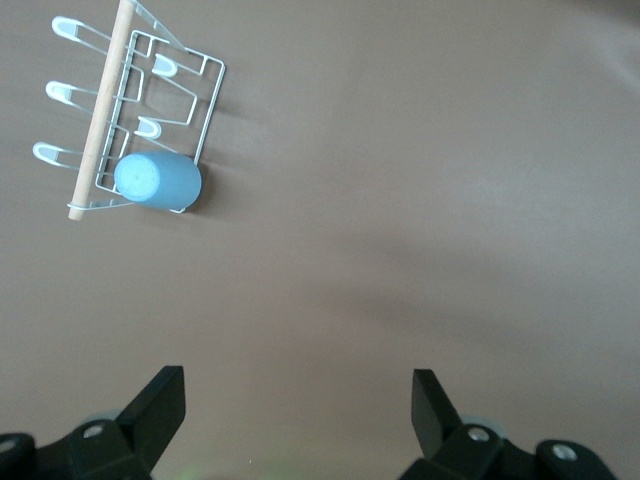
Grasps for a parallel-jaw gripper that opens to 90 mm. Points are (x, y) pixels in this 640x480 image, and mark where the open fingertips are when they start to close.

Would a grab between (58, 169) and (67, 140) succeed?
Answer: Yes

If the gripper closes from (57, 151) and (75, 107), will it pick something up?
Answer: No

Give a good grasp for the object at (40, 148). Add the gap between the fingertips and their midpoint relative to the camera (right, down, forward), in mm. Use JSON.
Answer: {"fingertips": [[56, 169], [70, 138]], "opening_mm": 40, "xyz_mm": [-302, -105, 447]}

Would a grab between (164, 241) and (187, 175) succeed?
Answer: No

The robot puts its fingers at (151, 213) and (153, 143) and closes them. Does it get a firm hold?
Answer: Yes

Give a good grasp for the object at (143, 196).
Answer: [[153, 143], [160, 214]]

